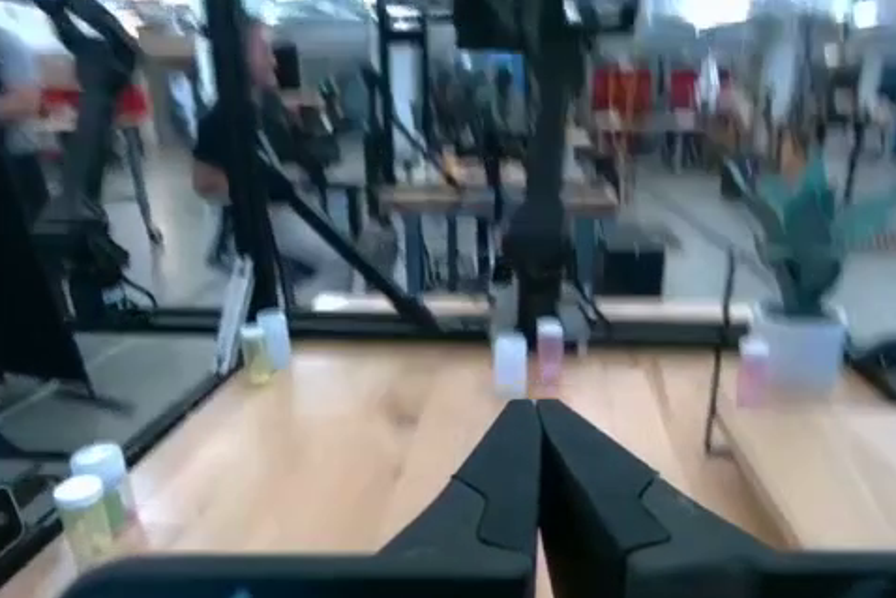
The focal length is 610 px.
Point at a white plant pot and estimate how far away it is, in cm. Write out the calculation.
Pixel: (806, 340)
Edges: (797, 392), (798, 319)
Size in the image = √((798 - 797)² + (392 - 319)²) = 73 px
Actual size ≈ 8.2 cm
Distance = focal length · actual size / size in the image = 610 · 8.2 / 73 = 68.5 cm
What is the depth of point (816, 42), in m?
3.792
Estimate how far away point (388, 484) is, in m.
0.503
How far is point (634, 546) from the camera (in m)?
0.061
